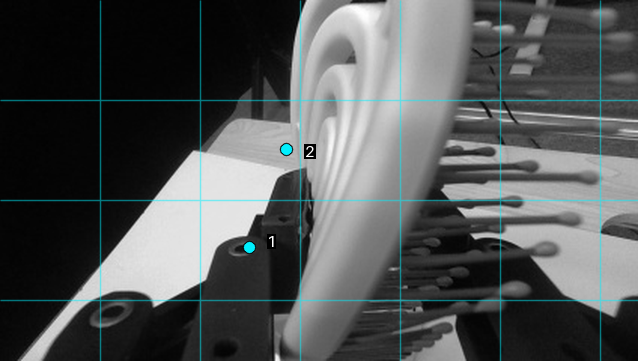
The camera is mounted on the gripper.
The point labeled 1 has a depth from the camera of 2.9 inches.
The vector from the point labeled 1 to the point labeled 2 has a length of 16.2 inches.
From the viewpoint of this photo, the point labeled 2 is 18.9 inches away.
